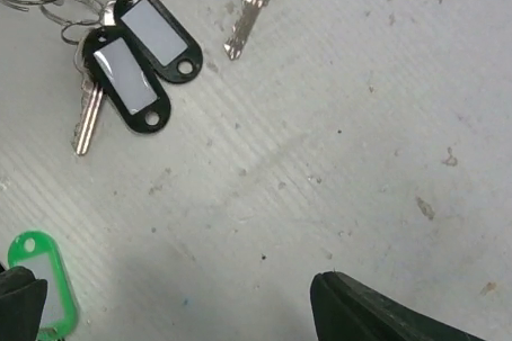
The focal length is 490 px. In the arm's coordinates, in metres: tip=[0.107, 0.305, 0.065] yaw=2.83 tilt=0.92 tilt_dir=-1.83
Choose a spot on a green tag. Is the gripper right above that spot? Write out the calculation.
Green tag: at (34, 251)
Where the gripper would land: (187, 265)
Error right in the picture ≈ -0.067 m
Error up in the picture ≈ 0.006 m
Picture right, in the arm's axes = (cos(yaw), sin(yaw)) = (cos(2.83), sin(2.83)) = (-0.952, 0.307)
Picture up, in the arm's axes = (-sin(yaw), cos(yaw)) = (-0.307, -0.952)
Move = error right × picture right + error up × picture up = -0.067 × (-0.952, 0.307) + 0.006 × (-0.307, -0.952) = (0.062, -0.026) m
Target = tip + move = (0.107, 0.305) + (0.062, -0.026) = (0.169, 0.279) m
Length of the move = √(0.062² + (-0.026)²) = 0.067 m
Lined up (within 0.02 m)? 0.067 ≥ 0.02, so no
